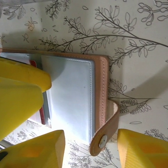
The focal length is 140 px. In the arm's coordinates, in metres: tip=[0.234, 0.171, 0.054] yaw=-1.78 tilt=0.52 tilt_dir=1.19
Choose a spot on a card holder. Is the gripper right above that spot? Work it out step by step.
Card holder: pixel (71, 94)
Spot straight below the gripper: (93, 132)
Error right in the picture ≈ -0.041 m
Error up in the picture ≈ 0.008 m
Picture right, in the arm's axes = (cos(yaw), sin(yaw)) = (cos(-1.78), sin(-1.78)) = (-0.208, -0.978)
Picture up, in the arm's axes = (-sin(yaw), cos(yaw)) = (0.978, -0.208)
Move = error right * picture right + error up * picture up = -0.041 * (-0.208, -0.978) + 0.008 * (0.978, -0.208) = (0.016, 0.038) m
Target = tip + move = (0.234, 0.171) + (0.016, 0.038) = (0.250, 0.209) m
Distance to move = sqrt(0.016^2 + 0.038^2) = 0.041 m
Lined up (within 0.02 m)? 0.041 >= 0.02, so no
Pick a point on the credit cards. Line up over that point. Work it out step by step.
Credit cards: pixel (42, 117)
Spot straight below the gripper: (93, 132)
Error right in the picture ≈ -0.091 m
Error up in the picture ≈ -0.034 m, after correcting for the viewing angle (in raw pixels, the point is above the landing spot)
Picture right, in the arm's axes = (cos(yaw), sin(yaw)) = (cos(-1.78), sin(-1.78)) = (-0.208, -0.978)
Picture up, in the arm's axes = (-sin(yaw), cos(yaw)) = (0.978, -0.208)
Move = error right * picture right + error up * picture up = -0.091 * (-0.208, -0.978) + (-0.034) * (0.978, -0.208) = (-0.014, 0.096) m
Target = tip + move = (0.234, 0.171) + (-0.014, 0.096) = (0.220, 0.267) m
Distance to move = sqrt((-0.014)^2 + 0.096^2) = 0.097 m
Lined up before moving (within 0.02 m)? 0.097 >= 0.02, so no
